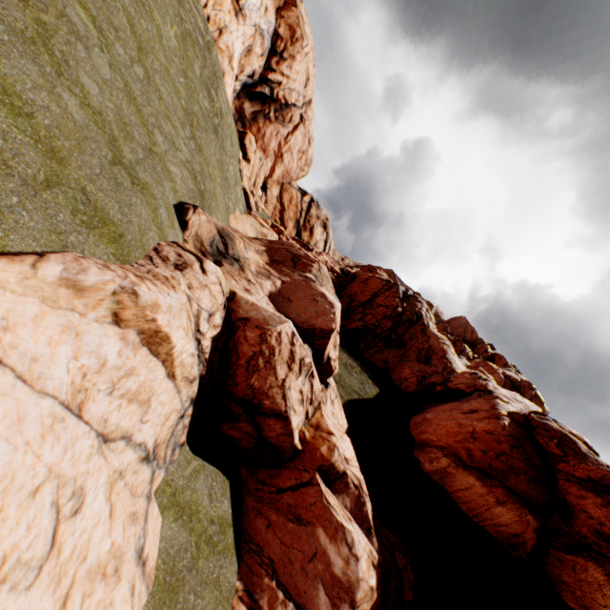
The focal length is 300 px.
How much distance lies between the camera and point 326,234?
6712cm

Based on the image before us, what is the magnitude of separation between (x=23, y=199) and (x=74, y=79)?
17.6ft

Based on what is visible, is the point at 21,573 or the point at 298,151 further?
the point at 298,151

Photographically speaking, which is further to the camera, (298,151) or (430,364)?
(298,151)

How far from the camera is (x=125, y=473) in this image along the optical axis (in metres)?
6.96

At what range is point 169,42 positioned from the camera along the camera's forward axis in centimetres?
1673

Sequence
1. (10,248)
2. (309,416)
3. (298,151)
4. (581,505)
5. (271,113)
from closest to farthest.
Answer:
1. (10,248)
2. (309,416)
3. (581,505)
4. (271,113)
5. (298,151)

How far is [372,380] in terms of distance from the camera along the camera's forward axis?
28422mm

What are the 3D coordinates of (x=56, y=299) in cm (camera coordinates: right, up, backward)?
(-457, 10, -561)

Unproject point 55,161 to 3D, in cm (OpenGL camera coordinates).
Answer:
(-586, 337, -717)

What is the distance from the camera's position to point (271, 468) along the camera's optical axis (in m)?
12.3

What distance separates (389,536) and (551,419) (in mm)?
15355

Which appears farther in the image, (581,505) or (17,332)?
(581,505)

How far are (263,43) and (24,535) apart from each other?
5013cm

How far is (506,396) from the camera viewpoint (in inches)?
1003

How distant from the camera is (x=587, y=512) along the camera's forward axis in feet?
56.6

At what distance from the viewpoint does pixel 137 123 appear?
11562 millimetres

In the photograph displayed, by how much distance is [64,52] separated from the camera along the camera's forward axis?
8820mm

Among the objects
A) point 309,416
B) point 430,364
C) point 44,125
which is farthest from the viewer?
point 430,364

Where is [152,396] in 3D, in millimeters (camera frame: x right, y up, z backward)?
(-3933, -2380, -7891)

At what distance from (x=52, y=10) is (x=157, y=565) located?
15.5 m

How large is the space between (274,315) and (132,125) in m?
8.75

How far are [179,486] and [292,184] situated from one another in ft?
197
